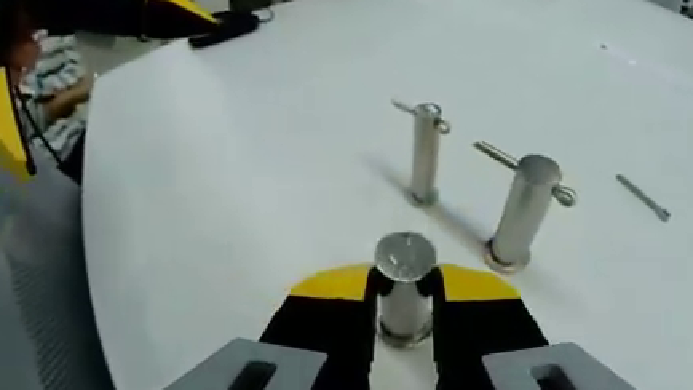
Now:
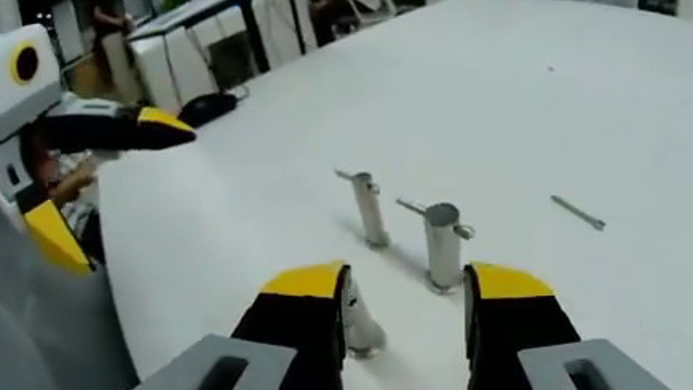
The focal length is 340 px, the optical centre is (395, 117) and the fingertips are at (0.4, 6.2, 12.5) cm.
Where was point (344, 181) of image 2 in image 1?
[402, 113]
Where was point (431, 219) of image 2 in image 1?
[526, 173]
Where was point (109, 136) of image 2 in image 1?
[108, 17]
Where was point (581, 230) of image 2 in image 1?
[644, 216]
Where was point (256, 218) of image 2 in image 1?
[270, 147]
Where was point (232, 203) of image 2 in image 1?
[243, 127]
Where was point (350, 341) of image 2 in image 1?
[388, 330]
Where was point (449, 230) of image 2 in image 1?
[544, 191]
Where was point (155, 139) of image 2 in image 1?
[162, 23]
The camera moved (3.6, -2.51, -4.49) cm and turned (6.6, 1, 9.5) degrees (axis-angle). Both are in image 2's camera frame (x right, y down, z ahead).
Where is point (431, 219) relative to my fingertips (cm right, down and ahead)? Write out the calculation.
In image 1: (526, 173)
Lens distortion: small
Without the rotation = (526, 173) rotated by (-6.6, -1, -9.5) degrees = (533, 191)
Parallax in x = 533 − 431 = 102 px
Pixels from centre = 533 − 395 = 138 px
Depth = (focal length × move right − pixels from centre × move ahead) ÷ parallax = (340 × 3.6 − 138 × (-4.49)) ÷ 102 = (1224 − (-619.62)) ÷ 102 = 1843.62 ÷ 102 = 18.1 cm
Right of the camera ≈ 2.0 cm
Down from the camera ≈ 5.6 cm
Offset = (right, down, depth) − fingertips = (2.0, 5.6, 18.1) − (0.4, 6.2, 12.5) = (1.6, -0.6, 5.6) cm
If I closed now, would that point be between the fingertips? no
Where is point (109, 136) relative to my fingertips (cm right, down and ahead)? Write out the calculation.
In image 1: (108, 17)
Lens distortion: too large to triangulate
Depth ≈ 18.1 cm
Right of the camera ≈ -20.8 cm
Down from the camera ≈ 1.4 cm
Offset = (right, down, depth) − fingertips = (-20.8, 1.4, 18.1) − (0.4, 6.2, 12.5) = (-21.2, -4.8, 5.6) cm
If I closed now, would that point be between the fingertips? no
